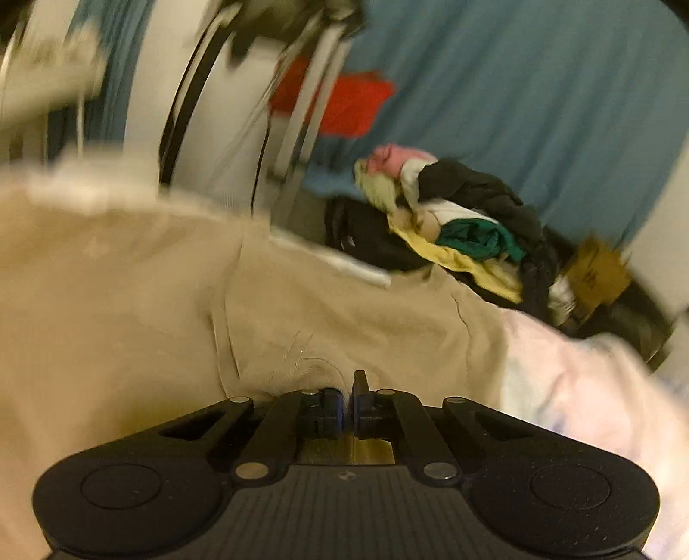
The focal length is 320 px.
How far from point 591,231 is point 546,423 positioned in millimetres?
1502

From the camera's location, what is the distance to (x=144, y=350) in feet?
0.522

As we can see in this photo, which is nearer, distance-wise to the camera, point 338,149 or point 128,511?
point 128,511

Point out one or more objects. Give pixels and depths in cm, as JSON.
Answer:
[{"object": "tan T-shirt", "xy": [128, 301], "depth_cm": 17.4}]

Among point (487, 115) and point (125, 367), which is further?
point (487, 115)

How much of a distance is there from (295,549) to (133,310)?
0.186 metres

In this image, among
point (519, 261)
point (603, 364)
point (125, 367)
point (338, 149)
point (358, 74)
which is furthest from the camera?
point (338, 149)

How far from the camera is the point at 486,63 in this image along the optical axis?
0.931 meters

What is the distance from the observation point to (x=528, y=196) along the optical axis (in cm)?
122.2

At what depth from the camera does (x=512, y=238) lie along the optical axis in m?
0.907

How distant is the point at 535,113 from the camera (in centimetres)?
100.7

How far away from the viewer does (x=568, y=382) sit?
319 millimetres

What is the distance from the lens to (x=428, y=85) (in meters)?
1.023

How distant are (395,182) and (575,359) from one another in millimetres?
826

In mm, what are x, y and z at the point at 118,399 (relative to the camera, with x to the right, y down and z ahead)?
(-125, 52, 136)

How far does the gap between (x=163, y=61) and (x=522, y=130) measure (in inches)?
65.25

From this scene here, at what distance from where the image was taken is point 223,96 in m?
1.140

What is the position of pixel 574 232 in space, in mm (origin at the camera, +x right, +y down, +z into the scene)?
(1106, -348, 1271)
